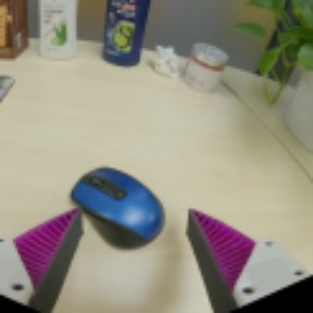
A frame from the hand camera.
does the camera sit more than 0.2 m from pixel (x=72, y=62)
Yes
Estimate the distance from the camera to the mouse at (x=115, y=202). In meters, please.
0.190 m
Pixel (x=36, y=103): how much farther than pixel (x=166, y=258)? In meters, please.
0.086 m
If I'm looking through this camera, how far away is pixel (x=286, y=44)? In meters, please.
0.298 m
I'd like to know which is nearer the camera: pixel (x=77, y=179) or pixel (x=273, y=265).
Pixel (x=273, y=265)
